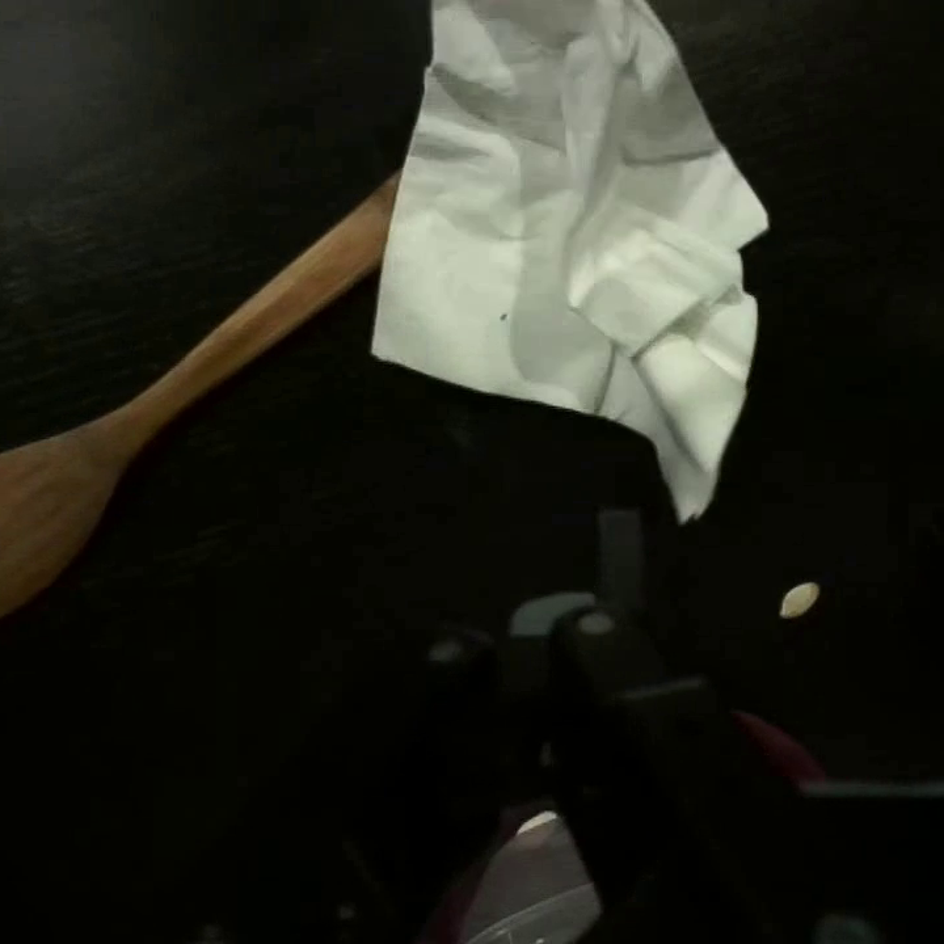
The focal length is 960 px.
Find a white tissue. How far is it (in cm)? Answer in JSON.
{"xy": [568, 303], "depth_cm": 34.6}
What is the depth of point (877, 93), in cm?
36.3
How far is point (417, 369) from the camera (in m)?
0.35
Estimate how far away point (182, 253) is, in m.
0.32
